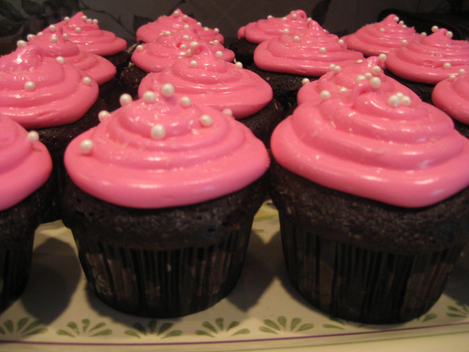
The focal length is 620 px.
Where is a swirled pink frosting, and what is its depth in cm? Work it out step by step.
Location: (166, 157)
Edge pixels: (65, 160), (266, 151)
Size in pixels = sqrt((266 - 65)**2 + (160 - 151)**2) = 201 px
True size ~ 6.5 cm
Distance = focal length * true size / size in pixels = 620 * 6.5 / 201 = 20.0 cm
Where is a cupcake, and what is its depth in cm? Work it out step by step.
Location: (163, 204)
Edge pixels: (144, 315), (181, 97)
Size in pixels = sqrt((181 - 144)**2 + (315 - 97)**2) = 221 px
True size ~ 7.3 cm
Distance = focal length * true size / size in pixels = 620 * 7.3 / 221 = 20.5 cm
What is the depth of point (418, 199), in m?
0.195
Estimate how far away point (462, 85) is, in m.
0.261
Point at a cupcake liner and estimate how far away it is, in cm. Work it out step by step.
Location: (364, 277)
Edge pixels: (285, 260), (441, 293)
Size in pixels = sqrt((441 - 285)**2 + (293 - 260)**2) = 159 px
True size ~ 5.7 cm
Distance = focal length * true size / size in pixels = 620 * 5.7 / 159 = 22.2 cm
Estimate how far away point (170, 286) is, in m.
0.222
